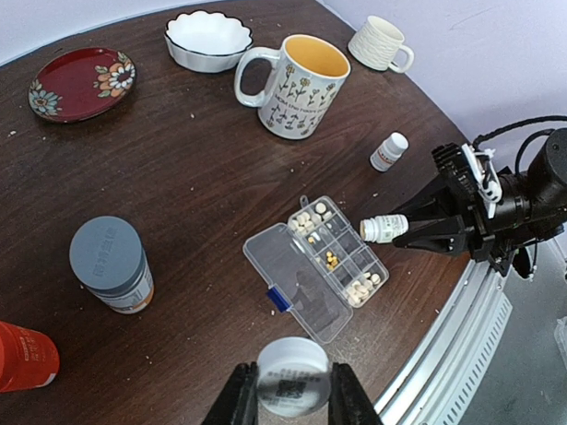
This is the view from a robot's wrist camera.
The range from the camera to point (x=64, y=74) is 0.34m.
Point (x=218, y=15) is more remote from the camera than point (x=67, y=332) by 0.22m.
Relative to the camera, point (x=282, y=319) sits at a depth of 0.31m.
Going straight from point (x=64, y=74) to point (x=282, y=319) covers 0.44m.
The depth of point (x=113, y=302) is 0.20m.
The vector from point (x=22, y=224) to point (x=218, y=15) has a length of 0.43m.
